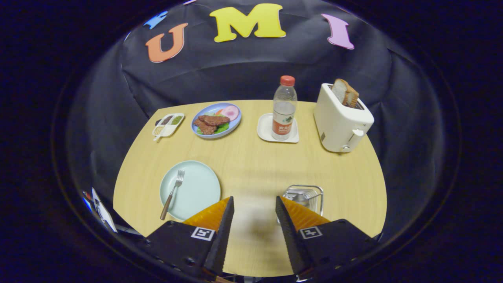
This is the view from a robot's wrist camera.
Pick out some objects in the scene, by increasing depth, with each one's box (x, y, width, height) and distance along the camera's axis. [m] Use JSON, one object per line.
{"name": "bread slice", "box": [331, 79, 28, 29], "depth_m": 0.268}
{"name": "clear plastic bottle", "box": [272, 75, 25, 65], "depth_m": 0.271}
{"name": "white toaster", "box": [314, 83, 60, 70], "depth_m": 0.273}
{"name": "light blue plate", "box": [160, 160, 61, 61], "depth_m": 0.317}
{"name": "fork", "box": [160, 170, 25, 50], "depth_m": 0.340}
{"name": "brown meat steak", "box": [194, 119, 23, 16], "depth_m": 0.433}
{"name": "white square plate", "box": [257, 113, 42, 30], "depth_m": 0.445}
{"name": "brown meat steak", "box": [198, 115, 32, 11], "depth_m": 0.454}
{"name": "blue plate", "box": [191, 103, 51, 36], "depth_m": 0.540}

